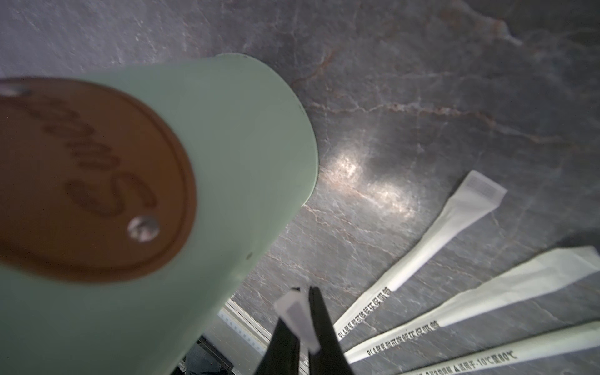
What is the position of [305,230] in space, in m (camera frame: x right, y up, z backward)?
(0.003, -0.034, -0.158)

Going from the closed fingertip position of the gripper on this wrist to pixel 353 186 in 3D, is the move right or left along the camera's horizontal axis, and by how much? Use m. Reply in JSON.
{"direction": "right", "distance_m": 0.029}

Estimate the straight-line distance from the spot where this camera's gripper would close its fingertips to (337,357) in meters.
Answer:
0.038

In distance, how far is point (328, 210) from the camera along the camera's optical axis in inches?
5.38

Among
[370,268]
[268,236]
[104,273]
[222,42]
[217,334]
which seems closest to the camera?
[104,273]

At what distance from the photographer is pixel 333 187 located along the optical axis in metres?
0.126

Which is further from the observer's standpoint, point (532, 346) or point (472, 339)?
point (472, 339)

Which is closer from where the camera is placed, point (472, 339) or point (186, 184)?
point (186, 184)

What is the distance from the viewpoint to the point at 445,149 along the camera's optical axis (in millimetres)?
88

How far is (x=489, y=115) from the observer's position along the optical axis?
7.6 centimetres

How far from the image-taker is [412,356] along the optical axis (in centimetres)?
16.8

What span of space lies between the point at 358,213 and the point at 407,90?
6.7cm

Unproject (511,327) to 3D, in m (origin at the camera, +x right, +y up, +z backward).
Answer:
(0.112, -0.073, -0.113)

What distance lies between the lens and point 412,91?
8.4 centimetres

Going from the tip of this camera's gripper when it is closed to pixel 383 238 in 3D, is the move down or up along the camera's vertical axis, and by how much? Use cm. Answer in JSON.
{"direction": "up", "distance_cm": 1.9}

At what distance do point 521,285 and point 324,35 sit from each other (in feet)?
0.447

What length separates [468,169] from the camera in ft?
0.286

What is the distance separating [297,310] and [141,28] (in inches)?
7.36

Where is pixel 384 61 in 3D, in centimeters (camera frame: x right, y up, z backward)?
(3.3, 4.5, -8.4)

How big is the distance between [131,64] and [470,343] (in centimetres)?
30.3

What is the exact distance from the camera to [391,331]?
16.3 centimetres

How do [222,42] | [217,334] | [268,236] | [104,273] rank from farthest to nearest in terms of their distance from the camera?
1. [217,334]
2. [222,42]
3. [268,236]
4. [104,273]

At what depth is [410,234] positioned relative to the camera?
0.115 metres

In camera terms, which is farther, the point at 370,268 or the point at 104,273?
the point at 370,268

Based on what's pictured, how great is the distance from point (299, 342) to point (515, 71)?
0.111m

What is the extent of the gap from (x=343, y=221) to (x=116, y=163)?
0.114 meters

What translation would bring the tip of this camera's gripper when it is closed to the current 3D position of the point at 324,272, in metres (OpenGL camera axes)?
(0.018, -0.018, -0.077)
